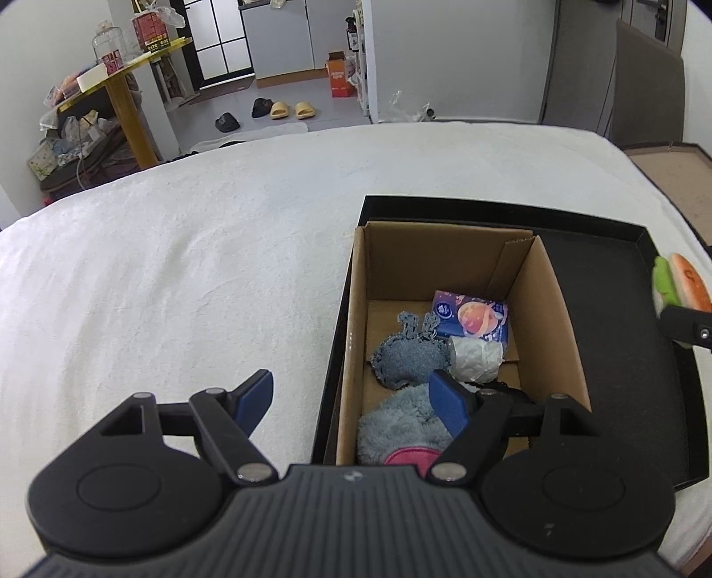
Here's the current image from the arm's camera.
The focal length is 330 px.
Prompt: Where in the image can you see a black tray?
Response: (622, 294)

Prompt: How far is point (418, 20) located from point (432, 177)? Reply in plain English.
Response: Close to 115.1cm.

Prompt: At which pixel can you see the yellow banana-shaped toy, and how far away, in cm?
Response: This image doesn't seem to have a yellow banana-shaped toy in it.

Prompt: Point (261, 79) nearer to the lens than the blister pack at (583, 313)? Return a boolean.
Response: There isn't a blister pack in this view.

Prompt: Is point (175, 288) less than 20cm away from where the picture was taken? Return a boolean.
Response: False

